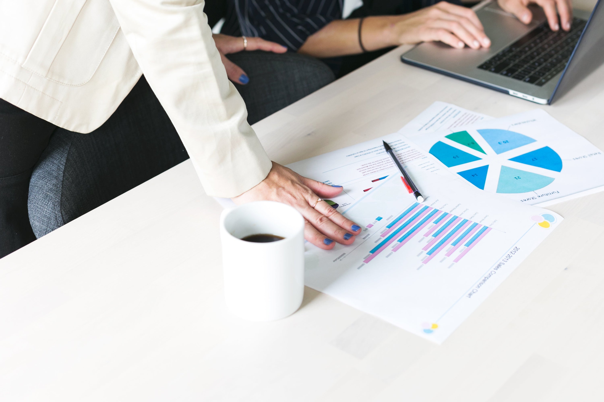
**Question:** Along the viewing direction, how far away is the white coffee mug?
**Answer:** 31.0 inches

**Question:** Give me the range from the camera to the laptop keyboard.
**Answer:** 51.0 inches

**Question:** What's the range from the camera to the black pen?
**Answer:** 39.9 inches

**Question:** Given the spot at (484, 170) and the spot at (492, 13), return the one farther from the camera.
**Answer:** the spot at (492, 13)

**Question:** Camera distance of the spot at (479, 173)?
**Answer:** 40.4 inches

